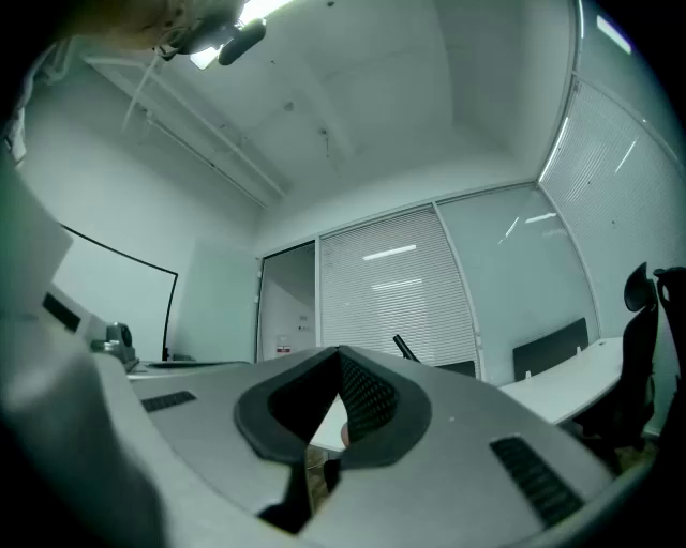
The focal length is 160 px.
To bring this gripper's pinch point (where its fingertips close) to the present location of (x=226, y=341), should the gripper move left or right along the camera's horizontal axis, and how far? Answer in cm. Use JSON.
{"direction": "left", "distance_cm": 123.1}

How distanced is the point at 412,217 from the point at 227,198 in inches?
93.48

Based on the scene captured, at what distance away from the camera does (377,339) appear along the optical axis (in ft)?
3.913

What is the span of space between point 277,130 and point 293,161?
0.499 meters

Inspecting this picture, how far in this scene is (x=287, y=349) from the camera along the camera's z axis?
7.218ft

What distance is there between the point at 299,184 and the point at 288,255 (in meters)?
1.249

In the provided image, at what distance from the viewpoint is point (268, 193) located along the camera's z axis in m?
2.332

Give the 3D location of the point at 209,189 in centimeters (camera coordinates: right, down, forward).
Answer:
(-174.7, -106.6, 162.9)

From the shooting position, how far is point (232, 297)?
1624 mm

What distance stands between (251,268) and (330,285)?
45.37 inches

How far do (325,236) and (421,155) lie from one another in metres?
1.490

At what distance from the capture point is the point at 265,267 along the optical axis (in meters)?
2.095

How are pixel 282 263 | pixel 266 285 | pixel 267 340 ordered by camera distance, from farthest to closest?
pixel 282 263 → pixel 266 285 → pixel 267 340

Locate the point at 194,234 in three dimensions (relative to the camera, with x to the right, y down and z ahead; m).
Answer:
(-1.642, -0.402, 1.396)

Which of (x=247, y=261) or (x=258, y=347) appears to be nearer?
(x=258, y=347)

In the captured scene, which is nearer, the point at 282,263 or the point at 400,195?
the point at 400,195

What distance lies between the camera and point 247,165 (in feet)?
6.199

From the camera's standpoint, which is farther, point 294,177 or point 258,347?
point 294,177

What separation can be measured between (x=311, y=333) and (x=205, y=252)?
214.4 centimetres

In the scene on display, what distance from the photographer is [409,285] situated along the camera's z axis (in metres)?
1.232

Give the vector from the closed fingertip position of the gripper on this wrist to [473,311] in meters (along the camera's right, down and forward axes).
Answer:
(0.933, 0.238, 0.845)

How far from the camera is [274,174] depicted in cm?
215.9

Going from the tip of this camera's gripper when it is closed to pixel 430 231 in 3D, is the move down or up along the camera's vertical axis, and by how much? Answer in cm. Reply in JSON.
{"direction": "up", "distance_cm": 40.0}

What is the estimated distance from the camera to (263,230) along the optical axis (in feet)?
7.396

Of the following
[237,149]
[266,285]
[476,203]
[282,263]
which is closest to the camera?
[476,203]

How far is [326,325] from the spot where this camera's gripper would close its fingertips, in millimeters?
1371

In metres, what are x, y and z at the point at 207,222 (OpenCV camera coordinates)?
(-1.631, -0.592, 1.568)
